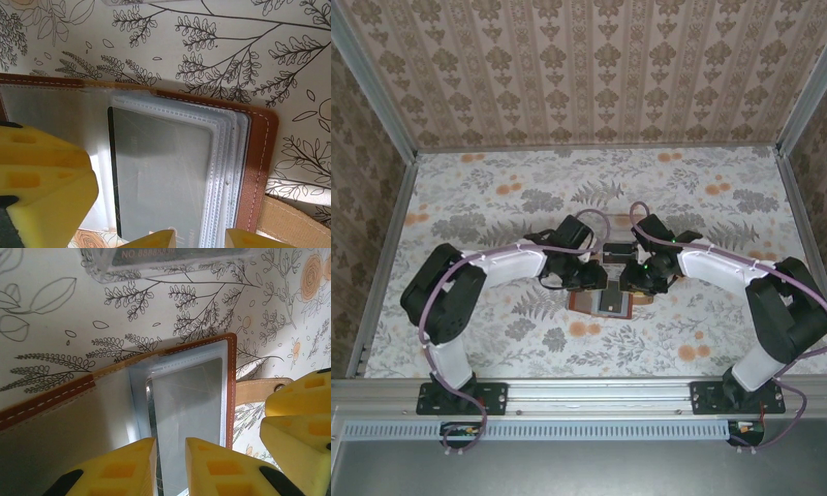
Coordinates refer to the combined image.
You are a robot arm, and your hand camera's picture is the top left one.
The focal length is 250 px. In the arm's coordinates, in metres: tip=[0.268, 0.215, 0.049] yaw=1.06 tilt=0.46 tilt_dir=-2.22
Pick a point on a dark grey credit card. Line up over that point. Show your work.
Dark grey credit card: at (161, 174)
Spot straight below the gripper: (226, 200)
Gap right in the picture ≈ -0.032 m
Gap up in the picture ≈ 0.010 m
Picture right, in the arm's axes = (cos(yaw), sin(yaw)) = (cos(1.06), sin(1.06)) = (0.489, 0.872)
Picture up, in the arm's axes = (-sin(yaw), cos(yaw)) = (-0.872, 0.489)
Move = gap right × picture right + gap up × picture up = -0.032 × (0.489, 0.872) + 0.010 × (-0.872, 0.489) = (-0.024, -0.023) m
Target = tip + move = (0.268, 0.215) + (-0.024, -0.023) = (0.244, 0.192) m
Distance to move = √((-0.024)² + (-0.023)²) = 0.033 m
Lined up to begin with (within 0.02 m)? 0.033 ≥ 0.02, so no
